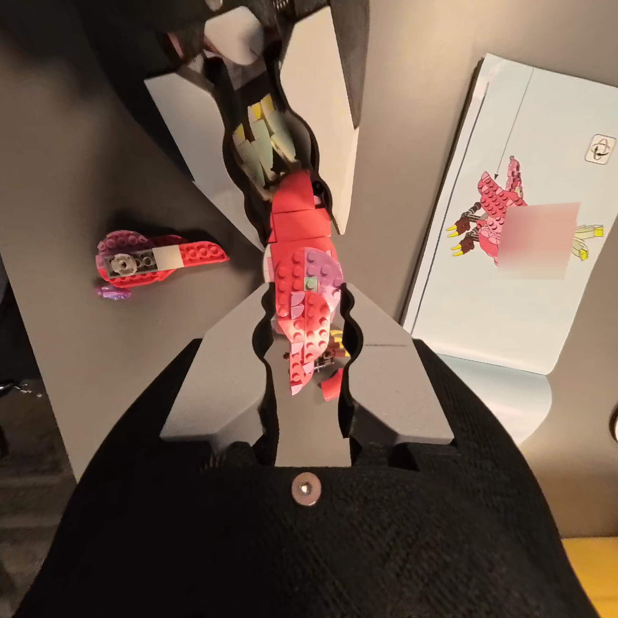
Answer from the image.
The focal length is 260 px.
depth of the spot at pixel (232, 120)
(Unit: m)
Answer: 0.121
Does the spot at pixel (401, 479) appear deeper in the image than the spot at pixel (243, 51)? Return a boolean.
Answer: False
Camera distance of the spot at pixel (194, 238)? (Unit: m)
Answer: 0.193
Of the spot at pixel (499, 107) and the spot at pixel (607, 269), is the latter farther from the camera? Return a boolean.
Answer: True
What distance is the spot at pixel (197, 305) from the camera at? (Unit: m)
Answer: 0.205
For the log: distance between the spot at pixel (607, 269) and the spot at pixel (194, 238)? (Unit: m)
Answer: 0.309
how far the spot at pixel (243, 51) from the spot at pixel (197, 305)
(Unit: m)
Answer: 0.155
